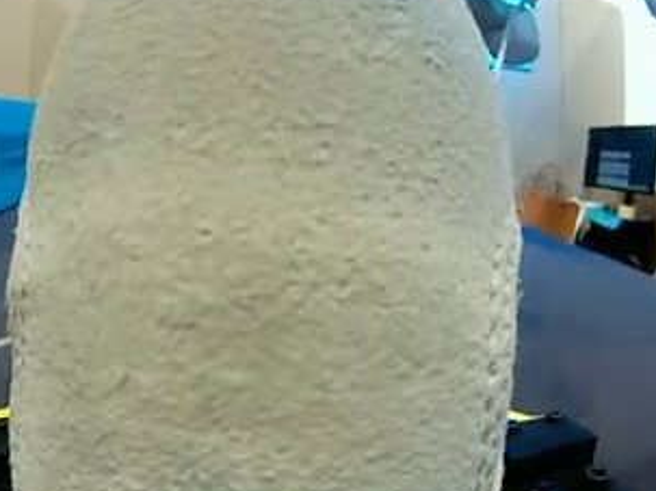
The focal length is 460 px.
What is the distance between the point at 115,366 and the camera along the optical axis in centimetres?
4.0

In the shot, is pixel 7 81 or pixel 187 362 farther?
pixel 7 81

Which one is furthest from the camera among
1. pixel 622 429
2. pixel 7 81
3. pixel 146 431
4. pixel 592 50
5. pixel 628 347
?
pixel 592 50

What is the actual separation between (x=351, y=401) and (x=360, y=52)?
0.118 ft

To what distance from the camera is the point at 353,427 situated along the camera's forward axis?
42 millimetres

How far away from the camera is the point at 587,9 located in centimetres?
225.7

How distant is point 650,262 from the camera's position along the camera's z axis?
2.07 meters

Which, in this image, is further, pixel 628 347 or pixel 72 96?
pixel 628 347

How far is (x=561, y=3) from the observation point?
215.6 cm

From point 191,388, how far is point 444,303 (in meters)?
0.03

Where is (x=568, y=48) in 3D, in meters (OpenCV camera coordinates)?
(1.444, -1.101, 2.232)

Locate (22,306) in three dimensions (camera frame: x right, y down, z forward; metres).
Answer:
(-0.034, 0.007, 0.043)

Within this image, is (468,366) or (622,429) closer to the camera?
(468,366)

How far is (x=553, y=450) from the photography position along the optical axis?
0.07 m

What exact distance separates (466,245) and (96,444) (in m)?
0.04

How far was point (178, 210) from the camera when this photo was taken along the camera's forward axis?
42mm

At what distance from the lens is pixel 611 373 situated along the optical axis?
0.632 feet

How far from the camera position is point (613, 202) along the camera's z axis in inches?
89.09

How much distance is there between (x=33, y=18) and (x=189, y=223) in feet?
9.58

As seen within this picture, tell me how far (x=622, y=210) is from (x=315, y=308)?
2670mm

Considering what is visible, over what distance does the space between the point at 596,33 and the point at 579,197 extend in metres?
1.06

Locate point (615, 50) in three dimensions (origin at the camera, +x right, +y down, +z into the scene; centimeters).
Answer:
(198.6, -123.7, 242.6)

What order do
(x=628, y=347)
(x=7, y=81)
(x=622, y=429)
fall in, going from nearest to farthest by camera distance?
(x=622, y=429) < (x=628, y=347) < (x=7, y=81)
